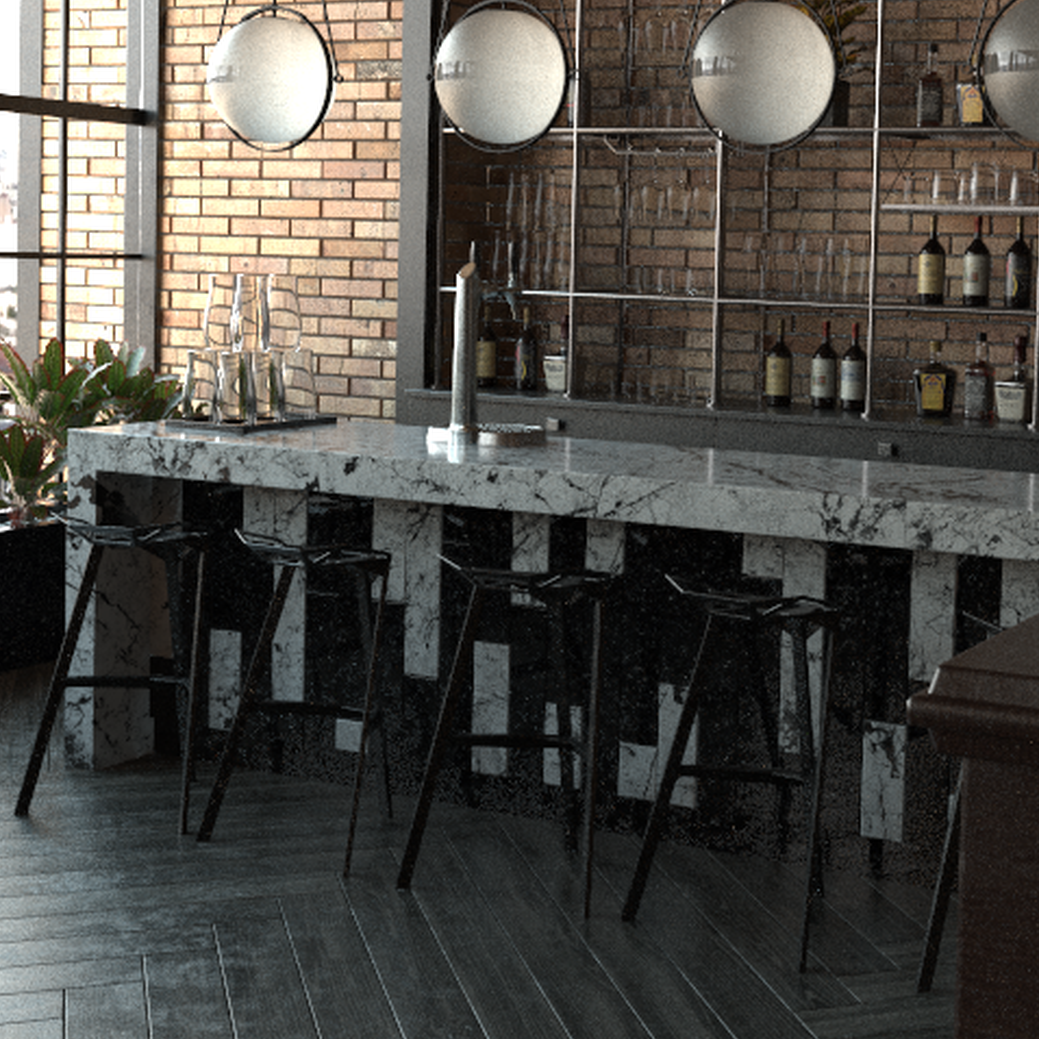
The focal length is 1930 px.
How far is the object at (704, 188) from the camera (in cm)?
656.9
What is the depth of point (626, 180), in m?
6.654
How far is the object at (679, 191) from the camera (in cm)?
661.2
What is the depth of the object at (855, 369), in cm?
646.3
